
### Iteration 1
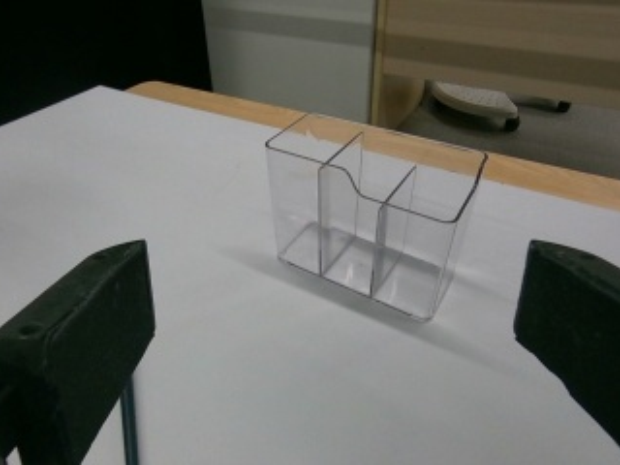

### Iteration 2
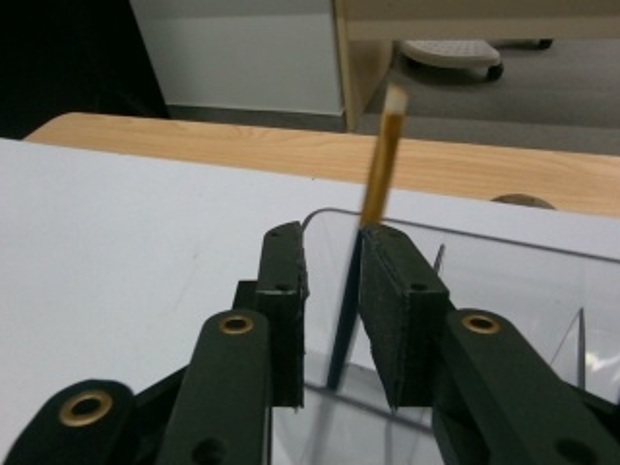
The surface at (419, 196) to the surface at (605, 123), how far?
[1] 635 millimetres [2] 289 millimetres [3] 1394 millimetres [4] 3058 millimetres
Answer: 3
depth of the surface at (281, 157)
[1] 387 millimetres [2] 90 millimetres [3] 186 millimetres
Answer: 1
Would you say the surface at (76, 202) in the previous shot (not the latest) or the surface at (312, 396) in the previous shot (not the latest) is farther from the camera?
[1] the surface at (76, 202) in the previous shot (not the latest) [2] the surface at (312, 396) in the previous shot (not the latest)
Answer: 1
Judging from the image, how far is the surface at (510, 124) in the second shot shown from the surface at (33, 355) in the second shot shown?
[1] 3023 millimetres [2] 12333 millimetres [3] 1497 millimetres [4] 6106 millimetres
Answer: 3
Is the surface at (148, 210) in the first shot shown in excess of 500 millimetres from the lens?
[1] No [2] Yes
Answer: 1
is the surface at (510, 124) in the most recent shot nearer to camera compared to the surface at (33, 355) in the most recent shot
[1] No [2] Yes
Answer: 1
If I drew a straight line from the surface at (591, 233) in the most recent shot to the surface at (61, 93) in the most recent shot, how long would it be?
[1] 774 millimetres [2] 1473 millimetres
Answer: 2
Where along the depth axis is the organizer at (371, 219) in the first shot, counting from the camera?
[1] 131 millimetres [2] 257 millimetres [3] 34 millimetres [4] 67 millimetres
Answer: 2
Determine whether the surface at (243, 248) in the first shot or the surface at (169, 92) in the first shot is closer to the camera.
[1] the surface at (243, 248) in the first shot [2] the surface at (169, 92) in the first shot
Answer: 1
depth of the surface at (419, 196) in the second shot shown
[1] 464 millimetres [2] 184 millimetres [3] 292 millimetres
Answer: 3
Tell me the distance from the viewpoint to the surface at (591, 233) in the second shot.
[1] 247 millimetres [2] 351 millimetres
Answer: 1
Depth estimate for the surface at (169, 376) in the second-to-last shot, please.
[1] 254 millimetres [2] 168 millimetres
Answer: 1
